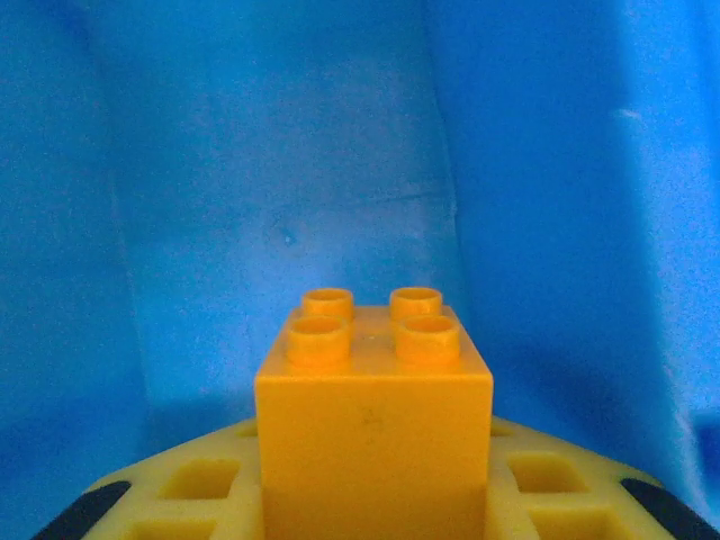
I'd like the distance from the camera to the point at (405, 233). I'd say 16.4 cm.
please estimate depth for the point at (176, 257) Looks like 16.6 cm.
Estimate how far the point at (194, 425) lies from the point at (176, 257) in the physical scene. It comes to 6.4 cm.
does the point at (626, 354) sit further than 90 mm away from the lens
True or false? false
